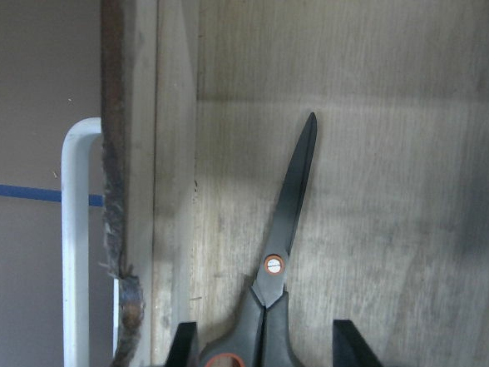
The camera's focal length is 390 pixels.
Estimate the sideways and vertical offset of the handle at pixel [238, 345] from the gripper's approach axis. left by 1.1 cm, down by 2.9 cm
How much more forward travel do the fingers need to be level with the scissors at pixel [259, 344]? approximately 5.4 cm
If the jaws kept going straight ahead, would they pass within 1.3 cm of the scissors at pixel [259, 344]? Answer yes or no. no
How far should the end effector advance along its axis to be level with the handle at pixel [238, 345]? approximately 5.2 cm
